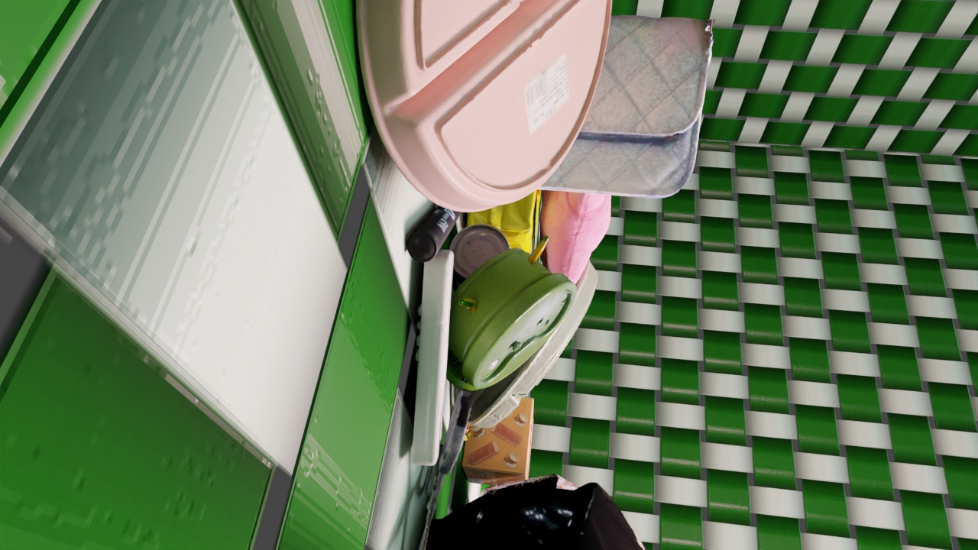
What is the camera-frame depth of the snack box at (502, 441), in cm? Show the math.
Edges: (522, 398), (522, 480)
Actual size across the line of sight ≈ 10.2 cm
Size in the image = 480 − 398 = 82 px
Focal length ≈ 700 px
Depth = focal length × actual size ÷ size in the image = 700 × 10.2 ÷ 82 = 87.1 cm
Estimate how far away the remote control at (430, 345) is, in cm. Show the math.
Edges: (439, 251), (427, 466)
Actual size across the line of sight ≈ 15.2 cm
Size in the image = √((439 − 427)² + (466 − 251)²) = 215 px
Depth = focal length × actual size ÷ size in the image = 700 × 15.2 ÷ 215 = 49.5 cm
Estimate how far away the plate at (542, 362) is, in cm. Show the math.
Edges: (597, 279), (470, 426)
Actual size across the line of sight ≈ 21.6 cm
Size in the image = √((597 − 470)² + (426 − 279)²) = 194 px
Depth = focal length × actual size ÷ size in the image = 700 × 21.6 ÷ 194 = 77.9 cm
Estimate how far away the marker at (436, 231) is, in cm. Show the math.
Edges: (446, 208), (414, 260)
Actual size across the line of sight ≈ 4.3 cm
Size in the image = √((446 − 414)² + (260 − 208)²) = 61 px
Depth = focal length × actual size ÷ size in the image = 700 × 4.3 ÷ 61 = 49.3 cm
